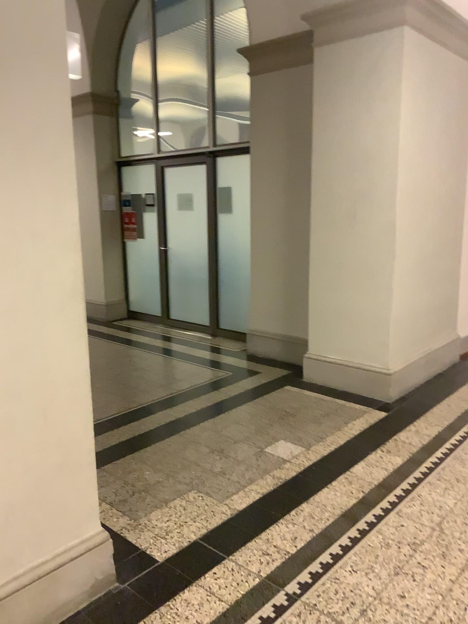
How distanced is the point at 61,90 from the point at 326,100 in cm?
291

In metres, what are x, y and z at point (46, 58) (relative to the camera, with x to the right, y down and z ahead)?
(-0.61, -0.81, 1.70)

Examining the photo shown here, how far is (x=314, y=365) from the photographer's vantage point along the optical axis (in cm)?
455

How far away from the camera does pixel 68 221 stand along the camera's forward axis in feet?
5.98

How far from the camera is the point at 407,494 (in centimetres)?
277

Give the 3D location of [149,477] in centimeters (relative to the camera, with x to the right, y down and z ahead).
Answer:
(-48, 98, 295)

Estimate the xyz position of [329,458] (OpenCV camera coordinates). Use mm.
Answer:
(592, 943, 3191)

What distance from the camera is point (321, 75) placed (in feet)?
13.6

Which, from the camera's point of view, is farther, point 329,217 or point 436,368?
point 436,368

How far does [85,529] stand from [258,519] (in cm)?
89

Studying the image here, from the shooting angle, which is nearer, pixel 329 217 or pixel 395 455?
pixel 395 455

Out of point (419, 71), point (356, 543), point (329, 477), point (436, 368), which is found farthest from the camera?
point (436, 368)

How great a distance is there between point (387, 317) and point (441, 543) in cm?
191

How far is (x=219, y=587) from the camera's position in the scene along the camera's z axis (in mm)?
2102

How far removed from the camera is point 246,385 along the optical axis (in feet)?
14.7

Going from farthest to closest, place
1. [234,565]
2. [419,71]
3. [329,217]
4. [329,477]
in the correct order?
[329,217] → [419,71] → [329,477] → [234,565]

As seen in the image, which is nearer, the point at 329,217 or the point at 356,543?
the point at 356,543

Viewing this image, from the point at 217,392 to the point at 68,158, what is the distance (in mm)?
2830

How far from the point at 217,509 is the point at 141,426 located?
3.81 ft

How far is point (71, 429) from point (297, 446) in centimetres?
180

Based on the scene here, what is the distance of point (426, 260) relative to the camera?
433 centimetres

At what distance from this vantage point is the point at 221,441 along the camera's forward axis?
342 centimetres

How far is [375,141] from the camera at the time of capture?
3.92m
